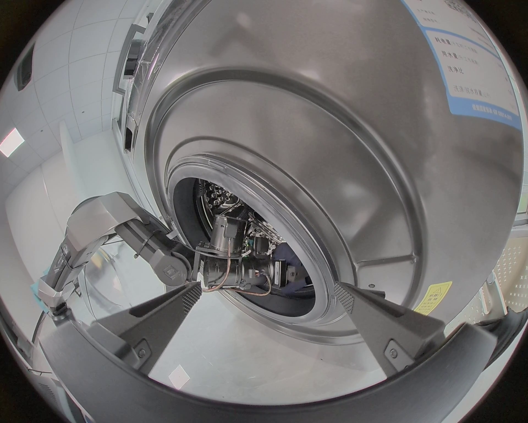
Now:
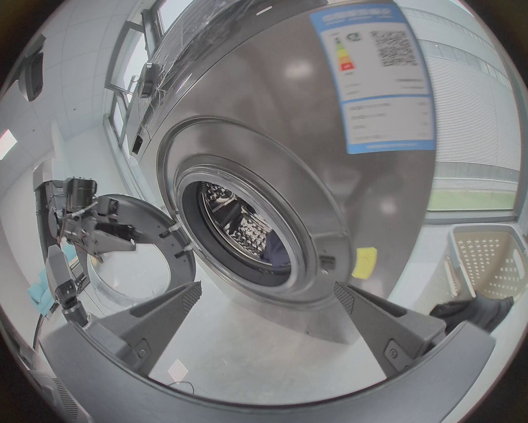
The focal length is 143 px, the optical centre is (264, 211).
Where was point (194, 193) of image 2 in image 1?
[190, 196]
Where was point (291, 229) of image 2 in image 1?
[328, 254]
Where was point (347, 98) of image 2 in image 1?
moved
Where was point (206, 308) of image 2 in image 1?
[208, 323]
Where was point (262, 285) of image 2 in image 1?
[272, 311]
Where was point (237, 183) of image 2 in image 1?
[237, 177]
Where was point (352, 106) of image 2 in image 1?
moved
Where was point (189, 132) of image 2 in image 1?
[175, 107]
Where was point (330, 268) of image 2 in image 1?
hidden
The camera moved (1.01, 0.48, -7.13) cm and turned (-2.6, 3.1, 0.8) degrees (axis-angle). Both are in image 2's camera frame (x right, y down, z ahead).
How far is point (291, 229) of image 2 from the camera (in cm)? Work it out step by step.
In image 1: (328, 254)
Lens distortion: too large to triangulate
Depth by eye ≈ 17.5 cm
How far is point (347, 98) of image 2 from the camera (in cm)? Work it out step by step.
In image 1: it moved, so can't triangulate
Depth by eye ≈ 7.1 cm
